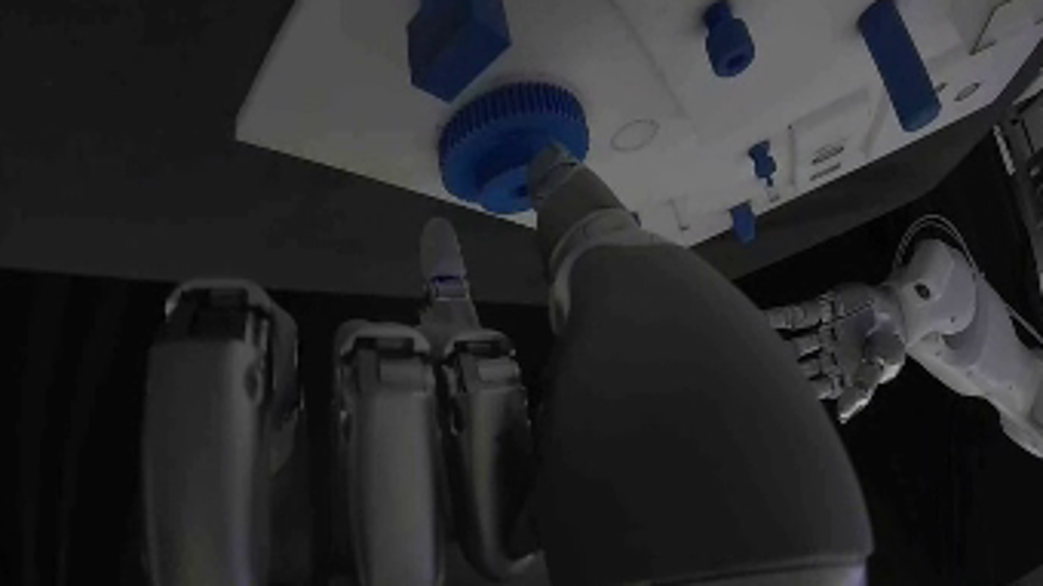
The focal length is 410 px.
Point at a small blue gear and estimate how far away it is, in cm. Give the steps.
Location: (486, 154)
Edges: (456, 194), (565, 91)
Span in the image = sqrt((565 - 456)^2 + (194 - 91)^2) = 150 px
Actual span: about 5.3 cm
Depth = focal length * actual span / span in the image = 410 * 5.3 / 150 = 14.5 cm
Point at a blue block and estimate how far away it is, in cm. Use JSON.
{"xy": [458, 26], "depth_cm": 8.1}
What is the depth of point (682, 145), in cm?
21.0
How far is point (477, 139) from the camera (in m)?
0.14
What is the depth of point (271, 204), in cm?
16.8
